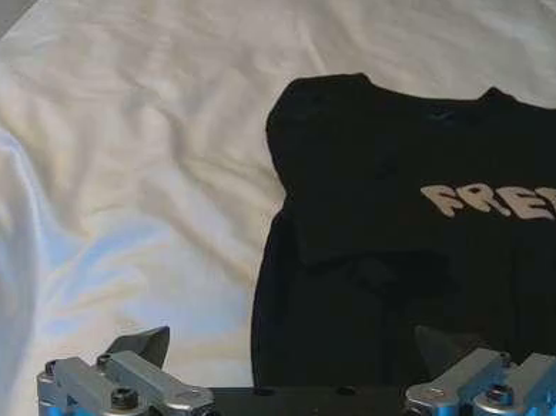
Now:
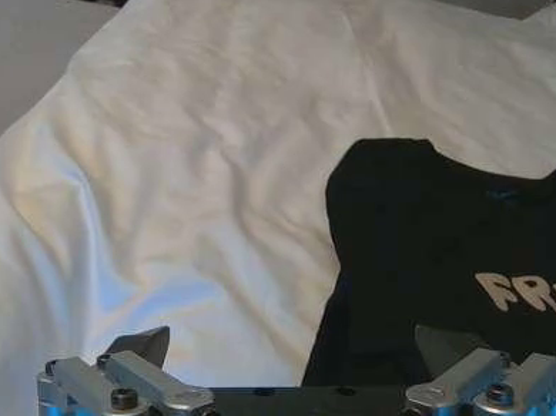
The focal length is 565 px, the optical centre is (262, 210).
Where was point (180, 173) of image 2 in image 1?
[117, 130]
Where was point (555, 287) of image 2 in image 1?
[498, 191]
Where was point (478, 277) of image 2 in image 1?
[423, 190]
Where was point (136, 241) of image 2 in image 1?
[78, 197]
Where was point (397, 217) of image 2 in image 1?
[338, 144]
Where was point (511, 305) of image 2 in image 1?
[456, 211]
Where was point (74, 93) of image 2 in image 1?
[3, 71]
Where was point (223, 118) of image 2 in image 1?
[157, 77]
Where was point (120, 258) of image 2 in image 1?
[63, 214]
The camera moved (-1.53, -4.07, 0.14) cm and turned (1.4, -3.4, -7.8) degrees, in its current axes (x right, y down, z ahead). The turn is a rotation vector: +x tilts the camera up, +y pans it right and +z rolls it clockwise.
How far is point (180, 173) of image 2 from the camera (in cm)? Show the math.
Match in image 1: (117, 130)
Lens distortion: small
With the camera's turn undone = (117, 130) rotated by (-1.4, 3.4, 7.8) degrees = (164, 129)
Disparity in y = 129 − 173 = -44 px
Pixels from centre = 129 − 210 = -81 px
Depth = (focal length × move down − pixels from centre × move ahead) / disparity = (565 × (-4.07) − (-81) × 0.14) / (-44) = (-2299.55 − (-11.34)) / (-44) = -2288.21 / (-44) = 52.0 cm
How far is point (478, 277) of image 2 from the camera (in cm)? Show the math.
Match in image 1: (423, 190)
Lens distortion: small
With the camera's turn undone = (423, 190) rotated by (-1.4, 3.4, 7.8) degrees = (460, 228)
Disparity in y = 228 − 277 = -49 px
Pixels from centre = 228 − 210 = 18 px
Depth = (focal length × move down − pixels from centre × move ahead) / disparity = (565 × (-4.07) − 18 × 0.14) / (-49) = (-2299.55 − 2.52) / (-49) = -2302.07 / (-49) = 47.0 cm
